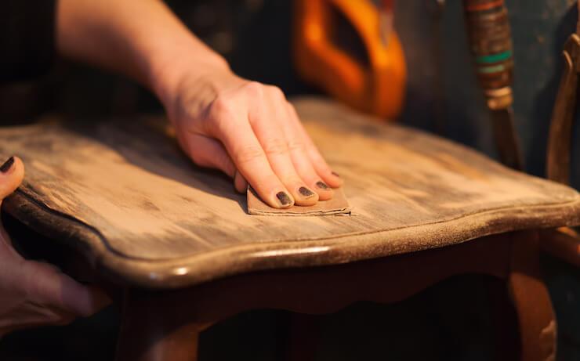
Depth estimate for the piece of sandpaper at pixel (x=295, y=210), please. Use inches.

39.1

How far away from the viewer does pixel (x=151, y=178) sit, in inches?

42.5

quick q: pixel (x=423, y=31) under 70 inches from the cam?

Yes.

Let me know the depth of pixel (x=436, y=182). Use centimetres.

109.5

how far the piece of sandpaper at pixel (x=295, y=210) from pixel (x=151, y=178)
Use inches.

6.5

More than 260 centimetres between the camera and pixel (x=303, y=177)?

No.

